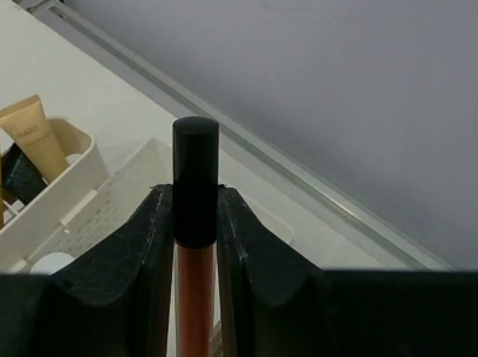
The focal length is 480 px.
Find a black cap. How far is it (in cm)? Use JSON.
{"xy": [194, 134], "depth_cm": 13.1}
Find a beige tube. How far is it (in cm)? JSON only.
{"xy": [23, 120], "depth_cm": 27.5}
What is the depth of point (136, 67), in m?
0.53
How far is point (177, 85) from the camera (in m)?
0.51
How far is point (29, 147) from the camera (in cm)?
28.6
